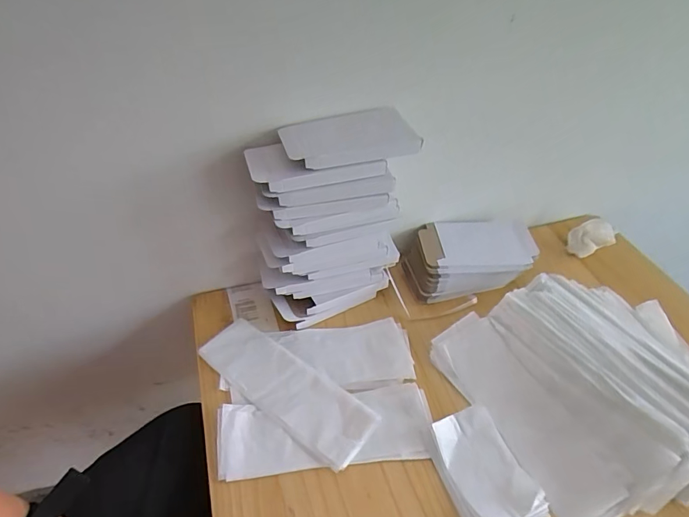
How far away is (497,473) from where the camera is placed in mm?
471

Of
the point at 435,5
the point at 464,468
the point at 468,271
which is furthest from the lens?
the point at 468,271

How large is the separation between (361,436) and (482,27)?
1.484 feet

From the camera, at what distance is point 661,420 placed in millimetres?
462

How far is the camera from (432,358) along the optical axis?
58.1cm

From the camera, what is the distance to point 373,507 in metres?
0.456

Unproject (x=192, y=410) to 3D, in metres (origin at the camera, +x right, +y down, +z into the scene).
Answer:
(-0.199, 0.199, 0.551)

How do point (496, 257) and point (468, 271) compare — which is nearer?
point (468, 271)

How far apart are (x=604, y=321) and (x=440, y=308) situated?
0.212 meters

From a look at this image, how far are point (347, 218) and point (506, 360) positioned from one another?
0.274 meters

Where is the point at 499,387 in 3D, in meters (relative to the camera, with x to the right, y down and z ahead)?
(0.197, 0.164, 0.544)

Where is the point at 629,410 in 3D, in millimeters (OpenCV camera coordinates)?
(316, 169, 478)

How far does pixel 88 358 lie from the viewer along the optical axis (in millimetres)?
711

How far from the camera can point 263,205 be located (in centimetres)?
49.2

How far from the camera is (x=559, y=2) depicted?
44.6 centimetres

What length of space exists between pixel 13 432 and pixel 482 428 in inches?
31.67

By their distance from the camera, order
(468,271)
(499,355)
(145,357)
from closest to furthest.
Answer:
(499,355) → (468,271) → (145,357)

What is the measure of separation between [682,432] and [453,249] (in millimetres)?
391

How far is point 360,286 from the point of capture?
2.073 ft

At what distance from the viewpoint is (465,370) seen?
563mm

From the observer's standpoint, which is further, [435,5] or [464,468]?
[464,468]

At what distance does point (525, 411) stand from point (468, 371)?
8.0 centimetres

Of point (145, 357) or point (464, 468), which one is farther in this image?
point (145, 357)
